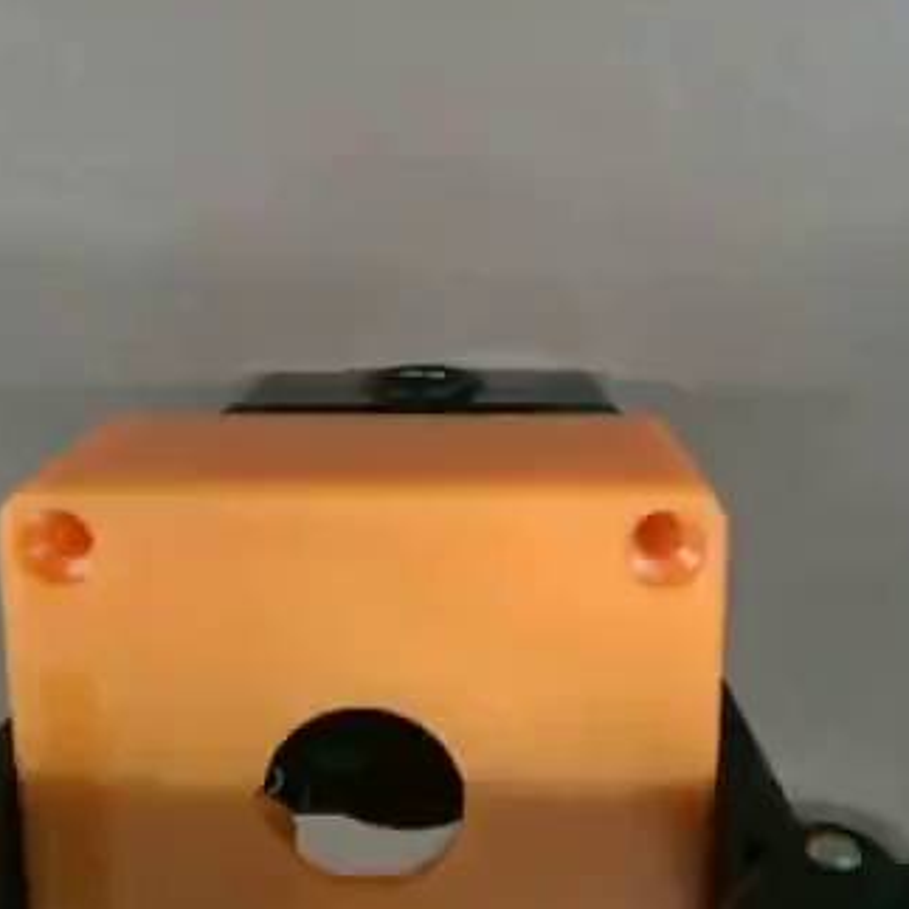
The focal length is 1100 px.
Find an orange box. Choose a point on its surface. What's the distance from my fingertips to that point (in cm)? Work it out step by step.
Where the fingertips would meet: at (391, 704), depth ~ 15.6 cm
Orange box: at (505, 581), depth ~ 11.4 cm
Ahead = object depth - fingertip depth = 11.4 - 15.6 = -4.2 cm
Right of the fingertips ~ 1.4 cm
Down from the fingertips ~ -2.7 cm
Total distance = sqrt(ahead**2 + right**2 + down**2) = sqrt((-4.2)**2 + 1.4**2 + (-2.7)**2) = 5.2 cm
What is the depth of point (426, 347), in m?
0.217
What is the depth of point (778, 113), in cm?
21.0
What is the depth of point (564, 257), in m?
0.214
